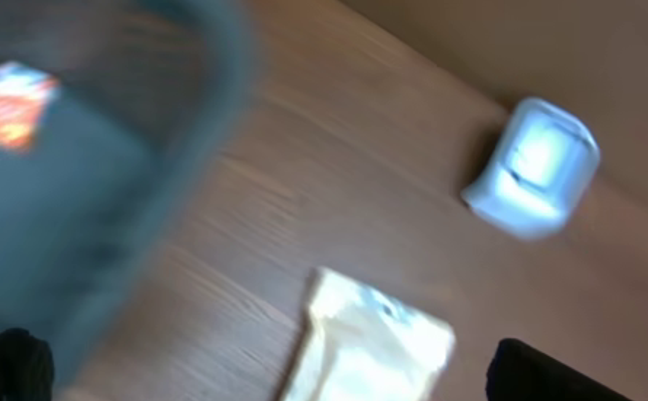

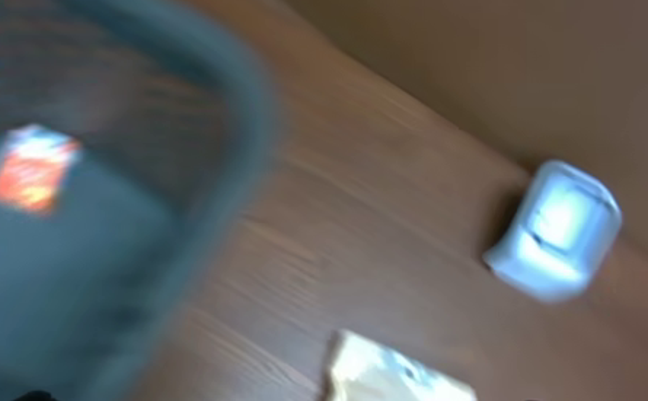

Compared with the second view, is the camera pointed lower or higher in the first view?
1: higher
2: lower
2
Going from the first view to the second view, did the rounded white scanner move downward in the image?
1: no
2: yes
2
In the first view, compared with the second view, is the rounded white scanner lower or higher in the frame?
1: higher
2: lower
1
